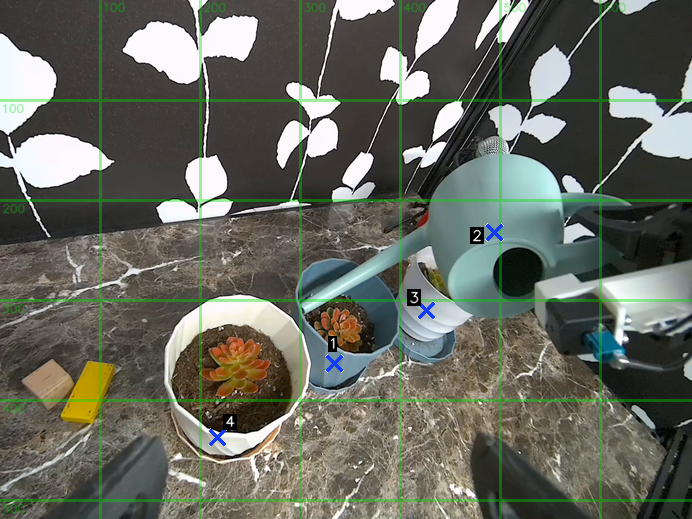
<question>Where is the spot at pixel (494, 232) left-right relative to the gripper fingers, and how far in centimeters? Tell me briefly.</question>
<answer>Looks like 15.6 cm right.</answer>
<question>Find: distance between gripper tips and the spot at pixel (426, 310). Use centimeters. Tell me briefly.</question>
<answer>42.6 cm.</answer>
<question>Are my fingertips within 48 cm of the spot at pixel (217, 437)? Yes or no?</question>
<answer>Yes</answer>
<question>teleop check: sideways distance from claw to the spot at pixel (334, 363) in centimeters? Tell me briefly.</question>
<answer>About 1.8 cm right, I think.</answer>
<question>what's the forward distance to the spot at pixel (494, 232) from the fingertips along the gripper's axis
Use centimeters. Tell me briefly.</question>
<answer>Estimated 20.1 cm.</answer>
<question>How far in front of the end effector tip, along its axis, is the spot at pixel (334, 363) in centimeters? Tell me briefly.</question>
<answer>Roughly 21.8 cm ahead of the tips.</answer>
